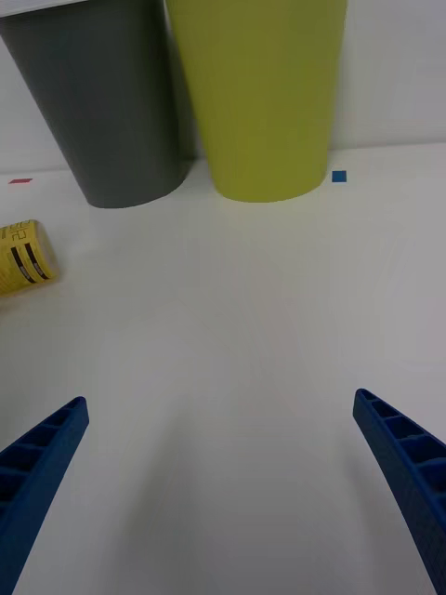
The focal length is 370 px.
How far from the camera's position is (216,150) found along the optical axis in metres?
0.448

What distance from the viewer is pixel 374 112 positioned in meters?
0.500

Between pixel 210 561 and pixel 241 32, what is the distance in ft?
1.347

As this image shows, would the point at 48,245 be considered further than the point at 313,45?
Yes

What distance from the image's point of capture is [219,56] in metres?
0.356

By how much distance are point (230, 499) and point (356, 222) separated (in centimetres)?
30.4

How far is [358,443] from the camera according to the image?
22.1 centimetres

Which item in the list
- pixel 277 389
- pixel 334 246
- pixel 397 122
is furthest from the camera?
pixel 397 122

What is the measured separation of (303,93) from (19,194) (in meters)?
0.538

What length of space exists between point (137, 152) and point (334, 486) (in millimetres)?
452

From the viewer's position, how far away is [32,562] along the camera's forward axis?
21.3 centimetres

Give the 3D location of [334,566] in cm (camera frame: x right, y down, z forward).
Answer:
(5.7, 13.2, 17.9)

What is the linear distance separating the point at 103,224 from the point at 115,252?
0.280ft

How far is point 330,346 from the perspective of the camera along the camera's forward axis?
0.914 ft

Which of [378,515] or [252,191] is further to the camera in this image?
[252,191]

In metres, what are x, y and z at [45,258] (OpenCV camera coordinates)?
(-0.189, -0.045, 0.395)

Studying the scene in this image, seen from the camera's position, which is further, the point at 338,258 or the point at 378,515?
the point at 338,258

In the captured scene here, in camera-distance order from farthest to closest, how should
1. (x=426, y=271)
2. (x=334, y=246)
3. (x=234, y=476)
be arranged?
(x=334, y=246), (x=426, y=271), (x=234, y=476)

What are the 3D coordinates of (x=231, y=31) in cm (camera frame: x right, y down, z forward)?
(1.2, -24.8, 33.3)

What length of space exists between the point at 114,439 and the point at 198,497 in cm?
7.6

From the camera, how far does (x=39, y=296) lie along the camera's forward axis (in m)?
0.409

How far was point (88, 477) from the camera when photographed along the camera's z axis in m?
0.242

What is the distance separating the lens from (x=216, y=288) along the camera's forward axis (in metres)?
0.360
